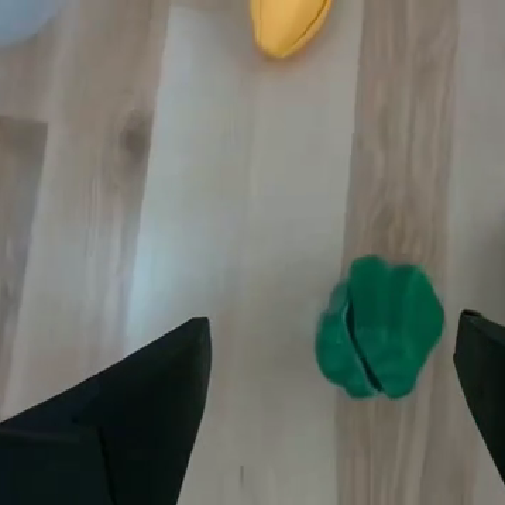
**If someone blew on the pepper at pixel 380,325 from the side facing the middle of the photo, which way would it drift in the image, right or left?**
Right

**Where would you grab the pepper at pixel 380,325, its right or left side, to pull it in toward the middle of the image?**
Left

